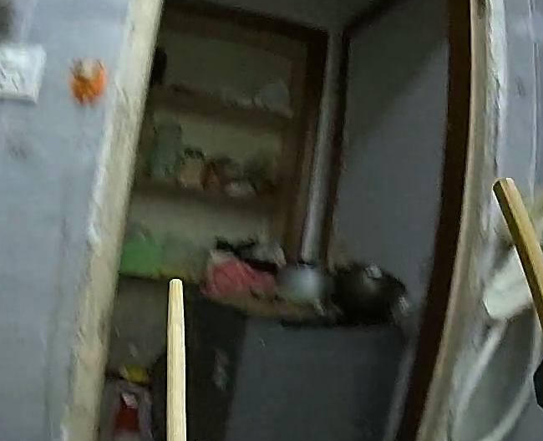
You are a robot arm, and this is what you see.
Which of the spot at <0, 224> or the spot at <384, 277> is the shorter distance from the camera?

The spot at <0, 224>.

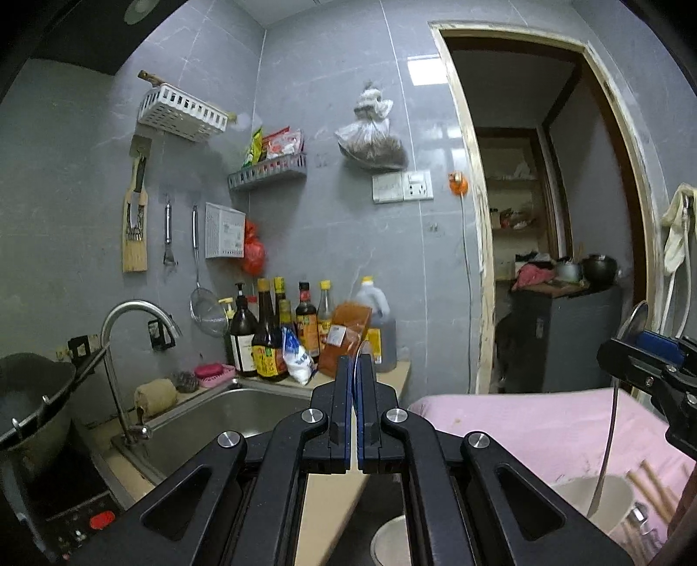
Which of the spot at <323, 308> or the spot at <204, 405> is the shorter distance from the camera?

The spot at <204, 405>.

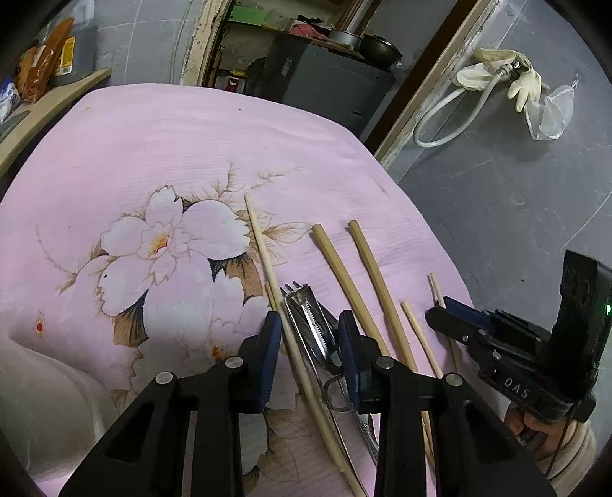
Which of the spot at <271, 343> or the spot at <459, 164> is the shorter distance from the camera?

The spot at <271, 343>.

